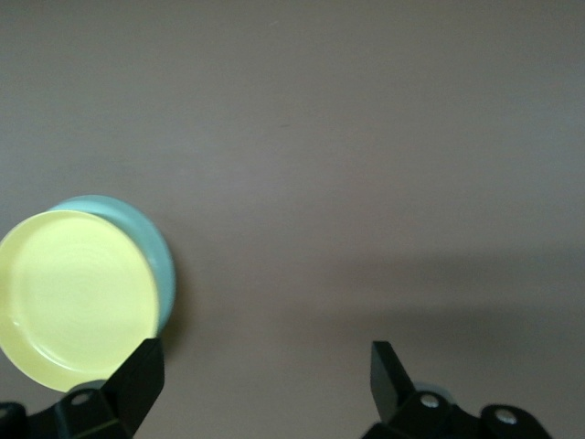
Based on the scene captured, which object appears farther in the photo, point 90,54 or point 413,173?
point 90,54

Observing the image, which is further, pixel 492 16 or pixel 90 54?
pixel 90 54

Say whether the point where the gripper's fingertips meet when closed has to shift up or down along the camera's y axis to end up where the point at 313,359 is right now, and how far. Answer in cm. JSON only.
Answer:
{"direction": "down", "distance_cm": 8.0}

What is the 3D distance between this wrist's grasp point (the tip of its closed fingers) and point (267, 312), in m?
0.198

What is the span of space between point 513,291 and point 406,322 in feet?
0.333

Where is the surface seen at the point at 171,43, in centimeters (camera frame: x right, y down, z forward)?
(-12.6, -18.2, 35.9)

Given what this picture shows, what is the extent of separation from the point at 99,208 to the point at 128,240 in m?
0.056

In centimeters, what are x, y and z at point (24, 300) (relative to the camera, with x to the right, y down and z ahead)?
(-28.4, 8.4, 36.8)

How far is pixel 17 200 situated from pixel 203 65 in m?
0.257

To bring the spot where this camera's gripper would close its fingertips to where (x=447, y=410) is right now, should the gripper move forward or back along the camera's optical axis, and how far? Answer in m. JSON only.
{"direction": "back", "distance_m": 0.063}

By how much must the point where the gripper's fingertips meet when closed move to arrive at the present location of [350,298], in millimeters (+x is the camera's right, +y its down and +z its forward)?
(65, 16, 183)

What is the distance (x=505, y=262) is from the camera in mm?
325

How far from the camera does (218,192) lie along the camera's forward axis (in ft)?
1.179

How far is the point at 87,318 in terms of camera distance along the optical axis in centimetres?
36.0

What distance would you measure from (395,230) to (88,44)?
0.373 meters

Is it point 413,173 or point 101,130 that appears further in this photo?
point 101,130

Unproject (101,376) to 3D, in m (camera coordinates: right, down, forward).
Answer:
(-0.199, 0.159, 0.359)

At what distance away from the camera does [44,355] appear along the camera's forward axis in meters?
0.369

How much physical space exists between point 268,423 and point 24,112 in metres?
0.426

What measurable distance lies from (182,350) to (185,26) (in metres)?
0.335

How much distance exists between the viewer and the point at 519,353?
327 millimetres

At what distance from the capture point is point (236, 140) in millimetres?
355

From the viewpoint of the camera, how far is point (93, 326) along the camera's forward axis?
14.15 inches

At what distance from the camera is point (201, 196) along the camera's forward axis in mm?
362

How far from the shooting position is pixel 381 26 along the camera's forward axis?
33.2 centimetres
